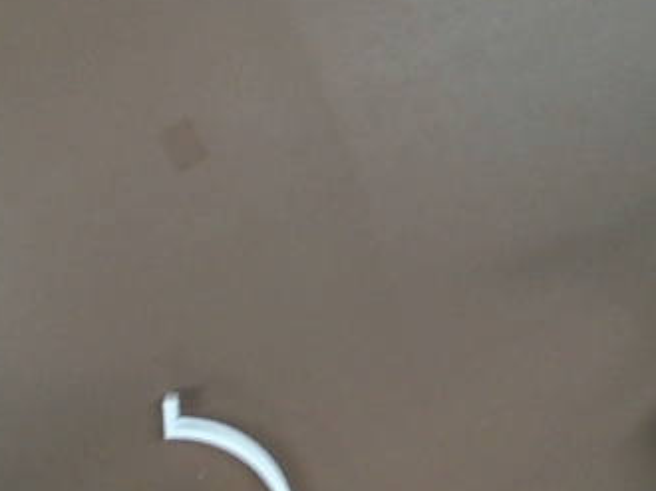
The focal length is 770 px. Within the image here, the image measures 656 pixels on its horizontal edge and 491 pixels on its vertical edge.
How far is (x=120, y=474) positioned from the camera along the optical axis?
514mm

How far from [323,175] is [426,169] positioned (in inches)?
2.75

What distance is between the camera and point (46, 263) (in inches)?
19.68

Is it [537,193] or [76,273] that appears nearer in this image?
[76,273]

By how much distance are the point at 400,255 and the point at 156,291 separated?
0.548 ft

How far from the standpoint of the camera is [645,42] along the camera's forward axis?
543 mm

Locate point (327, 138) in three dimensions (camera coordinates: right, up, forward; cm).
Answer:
(-0.2, 7.0, 52.0)

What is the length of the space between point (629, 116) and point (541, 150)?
0.064m

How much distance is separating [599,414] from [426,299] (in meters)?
0.152

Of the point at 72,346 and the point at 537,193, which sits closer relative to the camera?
the point at 72,346

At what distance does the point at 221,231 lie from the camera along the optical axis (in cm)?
51.4

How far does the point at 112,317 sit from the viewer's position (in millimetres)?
508

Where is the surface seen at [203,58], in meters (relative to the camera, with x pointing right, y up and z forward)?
(-0.082, 0.121, 0.506)

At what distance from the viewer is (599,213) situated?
54.6 centimetres

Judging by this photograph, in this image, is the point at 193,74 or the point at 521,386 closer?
the point at 193,74

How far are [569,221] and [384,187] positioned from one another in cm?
13.0

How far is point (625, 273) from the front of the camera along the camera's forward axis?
0.551m

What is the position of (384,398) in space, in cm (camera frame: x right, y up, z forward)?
(3.9, -10.7, 53.5)

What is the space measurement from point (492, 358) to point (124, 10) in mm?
340

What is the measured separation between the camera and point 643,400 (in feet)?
1.833

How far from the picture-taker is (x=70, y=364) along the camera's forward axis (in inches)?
19.92
